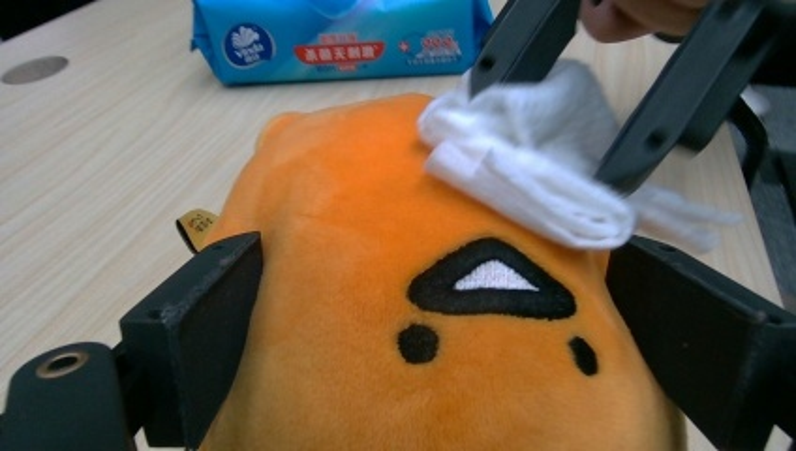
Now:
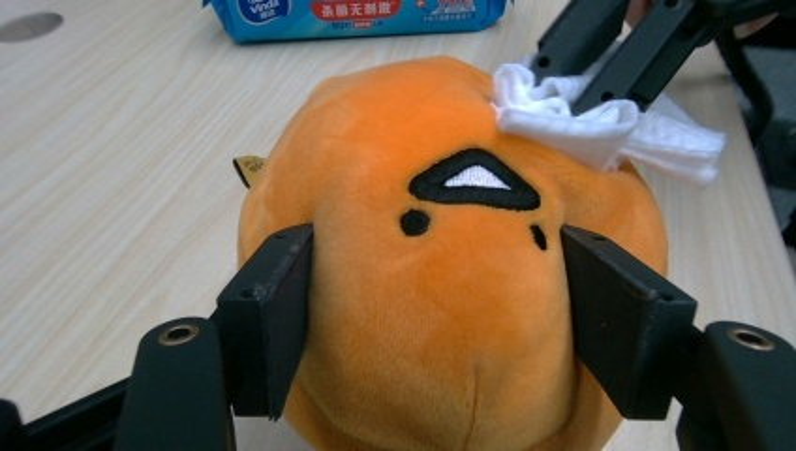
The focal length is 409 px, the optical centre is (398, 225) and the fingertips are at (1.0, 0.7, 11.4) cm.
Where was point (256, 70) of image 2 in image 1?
[239, 112]
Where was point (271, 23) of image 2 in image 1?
[256, 66]
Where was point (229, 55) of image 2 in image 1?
[216, 97]
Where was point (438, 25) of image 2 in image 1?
[423, 68]
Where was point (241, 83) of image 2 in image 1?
[222, 125]
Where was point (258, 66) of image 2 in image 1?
[241, 108]
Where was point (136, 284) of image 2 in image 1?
[77, 333]
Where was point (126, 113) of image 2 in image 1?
[106, 154]
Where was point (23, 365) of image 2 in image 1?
out of view
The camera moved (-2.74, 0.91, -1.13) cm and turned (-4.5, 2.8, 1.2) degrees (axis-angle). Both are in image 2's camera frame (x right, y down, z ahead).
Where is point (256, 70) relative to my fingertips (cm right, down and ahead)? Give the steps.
Match in image 1: (239, 112)
Lens distortion: small
With the camera's turn undone = (239, 112) rotated by (4.5, -2.8, -1.2) degrees = (208, 78)
Parallax in x = 208 − 256 = -48 px
Pixels from centre = 208 − 398 = -190 px
Depth = (focal length × move right − pixels from centre × move ahead) / parallax = (409 × (-2.74) − (-190) × (-1.13)) / (-48) = (-1120.66 − 214.7) / (-48) = -1335.36 / (-48) = 27.8 cm
Right of the camera ≈ -9.8 cm
Down from the camera ≈ -10.7 cm
Offset = (right, down, depth) − fingertips = (-9.8, -10.7, 27.8) − (1.0, 0.7, 11.4) = (-10.8, -11.4, 16.4) cm
Between the fingers? no
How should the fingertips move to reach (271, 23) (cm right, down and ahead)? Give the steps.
Match in image 1: (256, 66)
Lens distortion: small
With the camera's turn undone = (256, 66) rotated by (4.5, -2.8, -1.2) degrees = (224, 28)
Parallax in x = 224 − 271 = -47 px
Pixels from centre = 224 − 398 = -174 px
Depth = (focal length × move right − pixels from centre × move ahead) / parallax = (409 × (-2.74) − (-174) × (-1.13)) / (-47) = (-1120.66 − 196.62) / (-47) = -1317.28 / (-47) = 28.0 cm
Right of the camera = (x − centre x) × depth / focal length = (271 − 398) × 28.0 / 409 = -8.7 cm
Down from the camera = (y − centre y) × depth / focal length = (23 − 225) × 28.0 / 409 = -13.8 cm
Offset = (right, down, depth) − fingertips = (-8.7, -13.8, 28.0) − (1.0, 0.7, 11.4) = (-9.7, -14.5, 16.6) cm
Between the fingers? no
